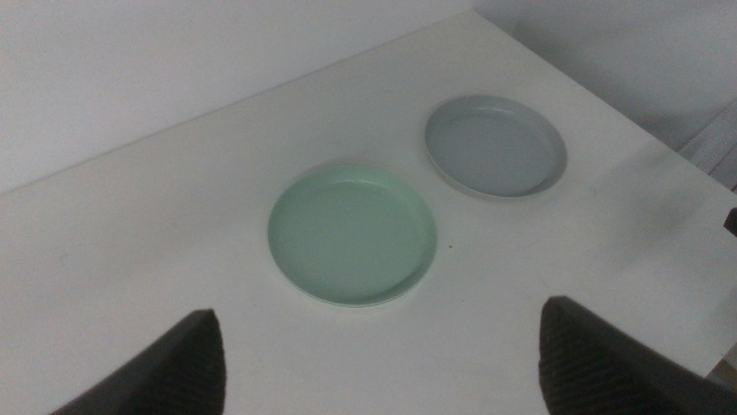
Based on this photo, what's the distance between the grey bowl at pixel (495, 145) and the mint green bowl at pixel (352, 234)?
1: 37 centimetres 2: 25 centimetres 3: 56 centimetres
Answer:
2
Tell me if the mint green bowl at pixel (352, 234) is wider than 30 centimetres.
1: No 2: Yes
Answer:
1
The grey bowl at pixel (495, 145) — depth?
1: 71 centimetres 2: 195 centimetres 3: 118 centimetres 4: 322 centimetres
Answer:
1
